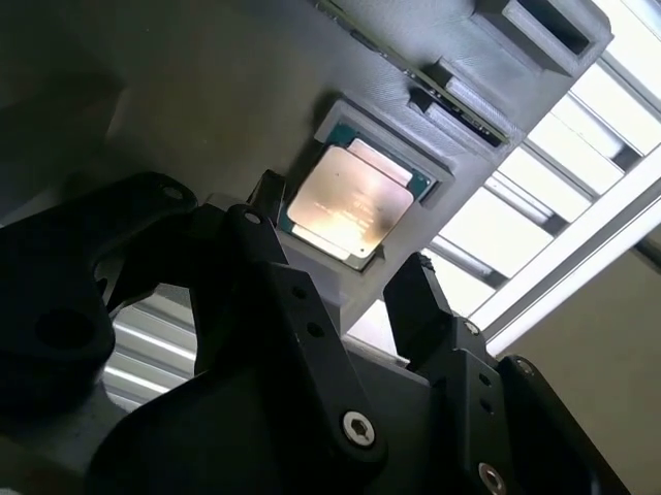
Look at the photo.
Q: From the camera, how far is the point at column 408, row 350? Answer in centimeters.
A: 12.9 cm.
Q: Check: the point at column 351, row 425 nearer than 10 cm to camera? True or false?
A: True.
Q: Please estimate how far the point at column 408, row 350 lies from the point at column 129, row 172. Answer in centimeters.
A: 13.6 cm.
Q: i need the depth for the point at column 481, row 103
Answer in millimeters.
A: 137 mm.
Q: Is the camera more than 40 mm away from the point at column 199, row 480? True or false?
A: True.
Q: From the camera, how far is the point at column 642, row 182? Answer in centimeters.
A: 18.6 cm.
